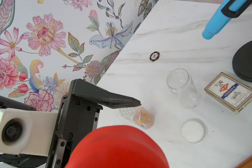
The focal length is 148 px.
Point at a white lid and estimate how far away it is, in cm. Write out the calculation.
Position in the image: (193, 130)
Endpoints: (192, 119), (194, 143)
Size in the image = sqrt((194 - 192)^2 + (143 - 119)^2) = 24 px
Real size ≈ 6.0 cm
Depth = focal length * real size / size in the image = 148 * 6.0 / 24 = 37.0 cm
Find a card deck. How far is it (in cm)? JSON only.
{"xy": [231, 92], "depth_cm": 35.9}
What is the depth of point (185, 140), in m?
0.397
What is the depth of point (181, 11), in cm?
58.0
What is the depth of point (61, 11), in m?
0.580
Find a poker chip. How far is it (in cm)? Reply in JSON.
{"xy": [154, 55], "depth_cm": 58.1}
